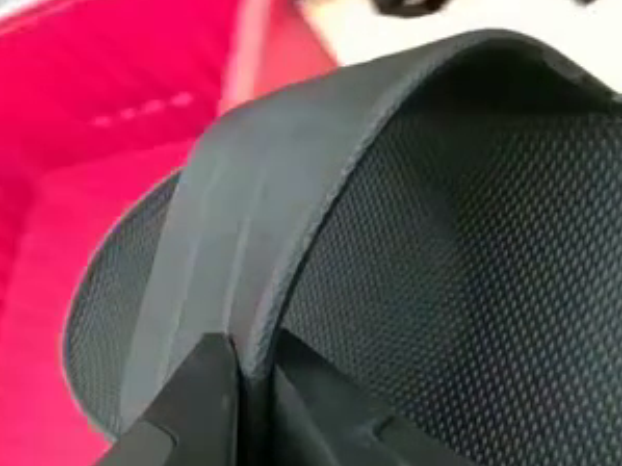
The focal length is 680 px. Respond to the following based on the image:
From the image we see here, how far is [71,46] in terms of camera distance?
1.684ft

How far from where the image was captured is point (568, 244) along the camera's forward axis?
0.517 ft

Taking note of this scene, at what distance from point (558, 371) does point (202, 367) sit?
3.67 inches

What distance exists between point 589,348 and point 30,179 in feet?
2.189

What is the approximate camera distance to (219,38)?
0.488 m

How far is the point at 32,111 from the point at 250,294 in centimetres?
57.8

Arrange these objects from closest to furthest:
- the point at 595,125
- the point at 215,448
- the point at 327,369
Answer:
the point at 215,448 < the point at 327,369 < the point at 595,125

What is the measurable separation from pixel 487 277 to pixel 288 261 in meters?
0.081

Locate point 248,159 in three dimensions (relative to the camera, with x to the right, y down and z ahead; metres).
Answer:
(-0.012, -0.013, 0.123)

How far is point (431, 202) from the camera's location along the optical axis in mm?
164

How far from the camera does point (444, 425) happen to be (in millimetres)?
153

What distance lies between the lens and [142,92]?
0.565m

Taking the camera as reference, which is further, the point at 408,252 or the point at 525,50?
the point at 408,252

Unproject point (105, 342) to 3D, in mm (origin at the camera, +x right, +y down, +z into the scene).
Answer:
(-56, 30, 175)

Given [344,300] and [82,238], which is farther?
[82,238]

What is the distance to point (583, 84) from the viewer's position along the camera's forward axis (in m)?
0.151

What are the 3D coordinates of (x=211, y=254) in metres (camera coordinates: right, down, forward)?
(-0.018, 0.004, 0.119)

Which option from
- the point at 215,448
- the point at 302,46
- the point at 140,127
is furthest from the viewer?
the point at 140,127

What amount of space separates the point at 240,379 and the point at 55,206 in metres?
0.660

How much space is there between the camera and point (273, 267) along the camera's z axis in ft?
0.315

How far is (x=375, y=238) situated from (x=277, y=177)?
5.6cm

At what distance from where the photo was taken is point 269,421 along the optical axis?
3.55 inches

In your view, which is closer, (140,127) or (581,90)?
(581,90)
